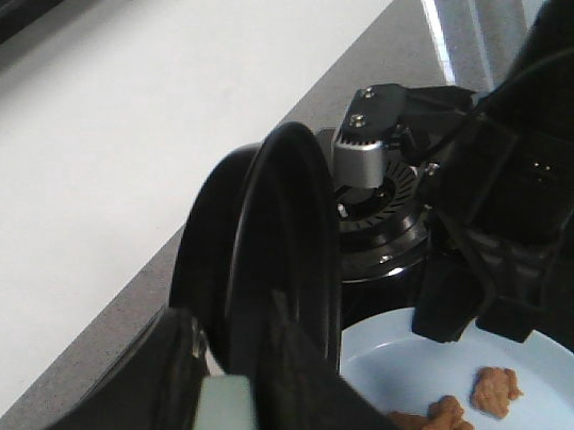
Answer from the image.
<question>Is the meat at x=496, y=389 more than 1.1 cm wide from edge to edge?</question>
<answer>yes</answer>
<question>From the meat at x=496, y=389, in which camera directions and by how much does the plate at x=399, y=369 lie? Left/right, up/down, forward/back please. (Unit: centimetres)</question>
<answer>left by 5.4 cm, up by 0.8 cm, forward by 1.3 cm</answer>
